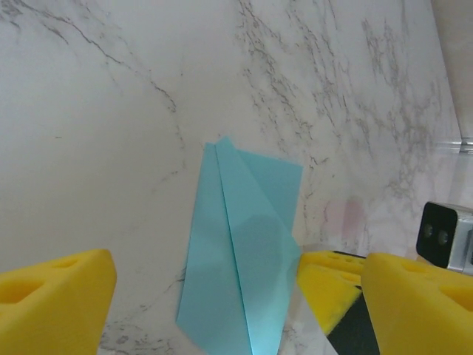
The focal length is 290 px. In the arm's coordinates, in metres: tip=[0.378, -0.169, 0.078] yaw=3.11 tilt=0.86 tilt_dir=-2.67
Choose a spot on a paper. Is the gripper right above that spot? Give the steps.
Paper: pixel (244, 255)
Spot straight below the gripper: (141, 222)
Error right in the image ≈ 0.072 m
Error up in the image ≈ -0.038 m
Image right, in the arm's axes = (cos(yaw), sin(yaw)) = (cos(3.11), sin(3.11)) = (-1.000, 0.032)
Image up, in the arm's axes = (-sin(yaw), cos(yaw)) = (-0.032, -1.000)
Move = error right × image right + error up × image up = 0.072 × (-1.000, 0.032) + (-0.038) × (-0.032, -1.000) = (-0.071, 0.040) m
New position = tip + move = (0.378, -0.169) + (-0.071, 0.040) = (0.307, -0.129) m
Length of the move = √((-0.071)² + 0.040²) = 0.081 m
Lined up (within 0.02 m)? 0.081 ≥ 0.02, so no
